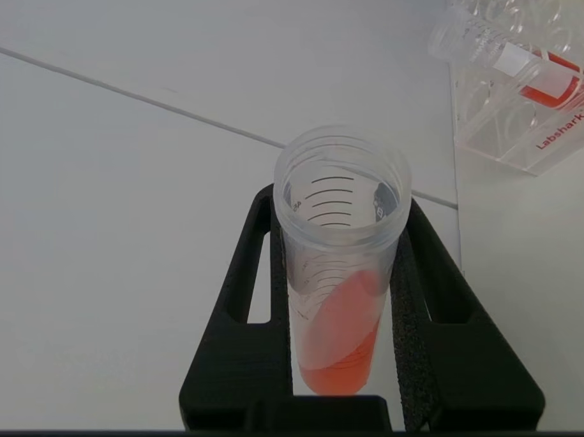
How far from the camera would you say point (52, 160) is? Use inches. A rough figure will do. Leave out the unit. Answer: 12
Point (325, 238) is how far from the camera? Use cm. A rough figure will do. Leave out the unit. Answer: 10
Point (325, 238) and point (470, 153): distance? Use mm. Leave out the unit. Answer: 355
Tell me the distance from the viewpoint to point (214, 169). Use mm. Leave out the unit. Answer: 346
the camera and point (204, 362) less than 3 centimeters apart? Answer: no
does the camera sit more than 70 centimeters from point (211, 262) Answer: no
